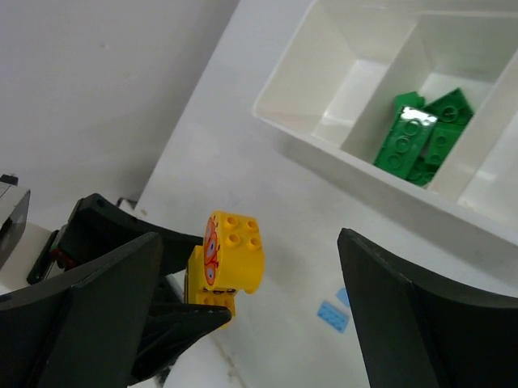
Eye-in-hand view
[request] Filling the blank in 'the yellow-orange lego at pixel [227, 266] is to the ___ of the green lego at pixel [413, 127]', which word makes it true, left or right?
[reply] left
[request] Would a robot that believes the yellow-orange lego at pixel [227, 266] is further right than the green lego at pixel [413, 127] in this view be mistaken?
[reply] yes
